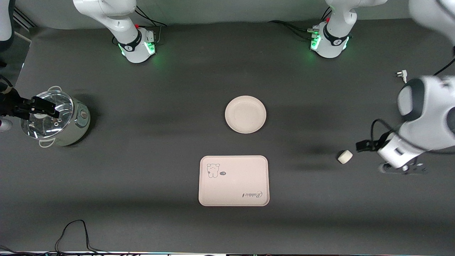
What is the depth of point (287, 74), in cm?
120.1
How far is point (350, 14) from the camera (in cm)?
99.9
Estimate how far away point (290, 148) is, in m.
1.066
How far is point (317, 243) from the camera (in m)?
0.925
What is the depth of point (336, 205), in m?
0.969
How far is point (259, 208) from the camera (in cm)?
98.3
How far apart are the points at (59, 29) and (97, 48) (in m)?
0.302
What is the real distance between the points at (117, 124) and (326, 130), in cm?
101.1
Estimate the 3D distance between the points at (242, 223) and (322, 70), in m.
0.849
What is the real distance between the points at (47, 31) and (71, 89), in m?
0.459
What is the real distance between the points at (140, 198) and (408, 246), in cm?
110.2
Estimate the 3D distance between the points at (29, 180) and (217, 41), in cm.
114.2
